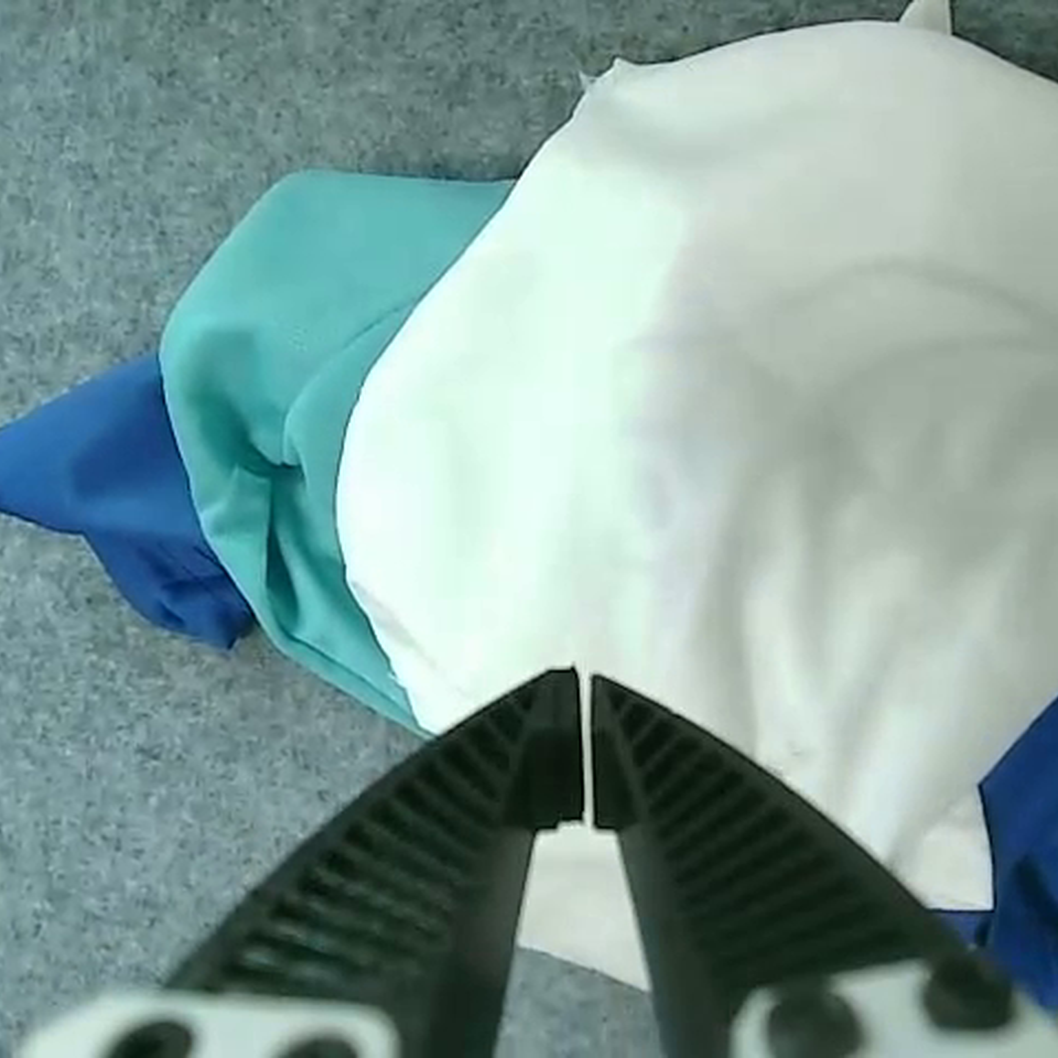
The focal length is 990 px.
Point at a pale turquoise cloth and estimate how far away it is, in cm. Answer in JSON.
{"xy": [276, 336], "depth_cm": 22.2}
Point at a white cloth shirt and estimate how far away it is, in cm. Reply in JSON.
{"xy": [858, 358], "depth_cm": 19.7}
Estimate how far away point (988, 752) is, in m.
0.215
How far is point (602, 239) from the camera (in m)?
0.198
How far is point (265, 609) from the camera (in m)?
0.242
